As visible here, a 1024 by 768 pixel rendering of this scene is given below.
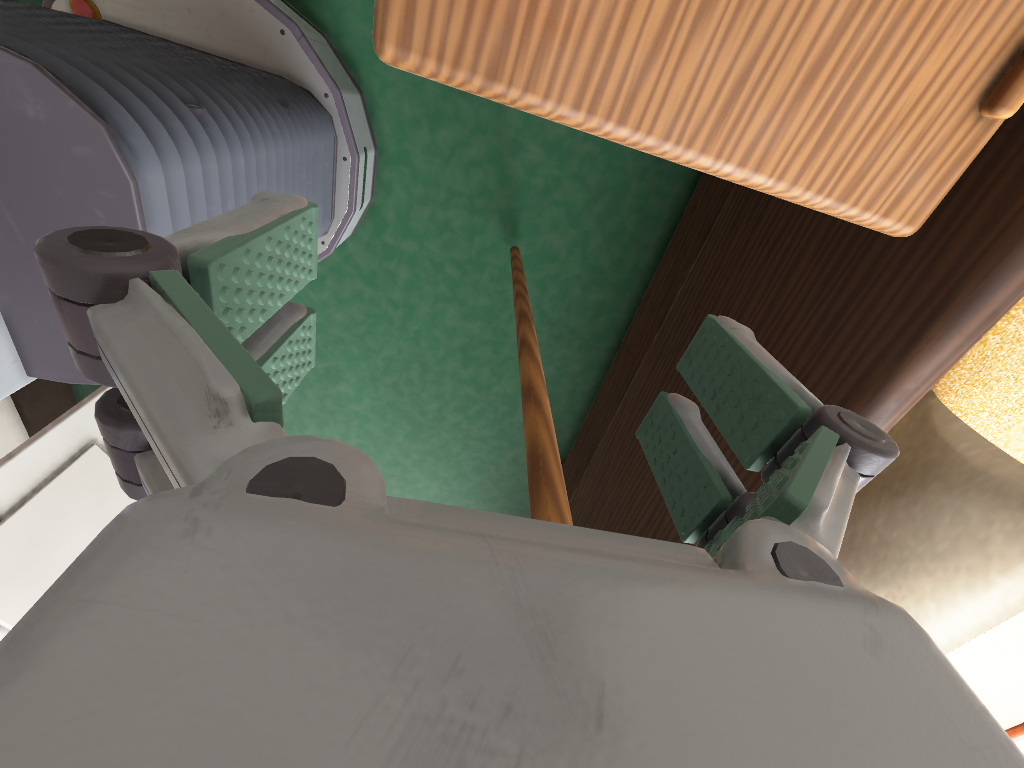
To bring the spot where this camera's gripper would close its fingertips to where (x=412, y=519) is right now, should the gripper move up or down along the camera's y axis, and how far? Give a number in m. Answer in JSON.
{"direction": "down", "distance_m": 0.028}

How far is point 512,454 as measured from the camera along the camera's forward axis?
68.21 inches

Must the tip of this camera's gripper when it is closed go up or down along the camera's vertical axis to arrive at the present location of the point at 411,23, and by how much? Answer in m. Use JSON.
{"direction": "up", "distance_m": 0.311}

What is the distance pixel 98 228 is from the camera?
0.06 meters

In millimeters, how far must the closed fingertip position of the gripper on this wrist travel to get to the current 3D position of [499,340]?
1310

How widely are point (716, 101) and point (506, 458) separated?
4.839 ft

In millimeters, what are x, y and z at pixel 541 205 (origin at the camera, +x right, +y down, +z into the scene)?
(85, -517, 1193)

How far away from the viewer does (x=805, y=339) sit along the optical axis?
2.277 feet

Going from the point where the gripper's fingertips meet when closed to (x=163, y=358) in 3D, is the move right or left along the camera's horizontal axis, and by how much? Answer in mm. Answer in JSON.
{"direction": "left", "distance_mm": 42}

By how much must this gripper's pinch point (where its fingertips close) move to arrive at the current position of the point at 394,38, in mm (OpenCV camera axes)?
(-105, -301, 248)

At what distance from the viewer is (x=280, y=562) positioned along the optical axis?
3.0cm

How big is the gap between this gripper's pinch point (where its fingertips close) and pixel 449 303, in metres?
1.26

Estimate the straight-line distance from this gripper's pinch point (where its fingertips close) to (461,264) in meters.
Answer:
1.21

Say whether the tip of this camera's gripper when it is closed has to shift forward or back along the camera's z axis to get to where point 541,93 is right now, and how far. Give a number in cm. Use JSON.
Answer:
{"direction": "forward", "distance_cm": 27.7}

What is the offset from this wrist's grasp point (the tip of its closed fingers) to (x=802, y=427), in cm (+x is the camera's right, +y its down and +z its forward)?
(6.8, 2.4, -3.5)

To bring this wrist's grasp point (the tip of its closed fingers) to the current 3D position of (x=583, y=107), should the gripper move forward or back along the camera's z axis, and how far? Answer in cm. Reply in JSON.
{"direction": "forward", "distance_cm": 28.5}

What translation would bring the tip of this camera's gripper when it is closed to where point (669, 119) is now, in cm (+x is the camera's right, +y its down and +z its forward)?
(16.3, -25.7, 29.4)

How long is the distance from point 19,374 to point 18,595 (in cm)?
85.5

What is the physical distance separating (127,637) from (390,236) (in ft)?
4.33

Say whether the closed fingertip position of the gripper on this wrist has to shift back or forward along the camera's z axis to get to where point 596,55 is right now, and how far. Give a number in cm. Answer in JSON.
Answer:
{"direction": "forward", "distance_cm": 26.2}
